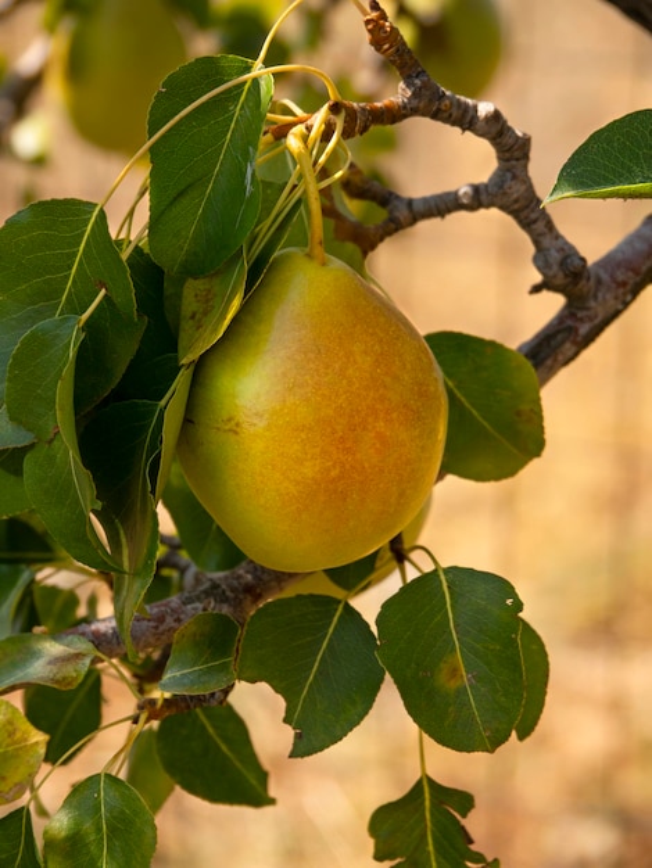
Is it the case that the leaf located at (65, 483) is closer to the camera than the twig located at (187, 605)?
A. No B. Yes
B. Yes

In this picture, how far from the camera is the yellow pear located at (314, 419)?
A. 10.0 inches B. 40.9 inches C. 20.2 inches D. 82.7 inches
C. 20.2 inches

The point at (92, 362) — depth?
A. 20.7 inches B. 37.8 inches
A. 20.7 inches

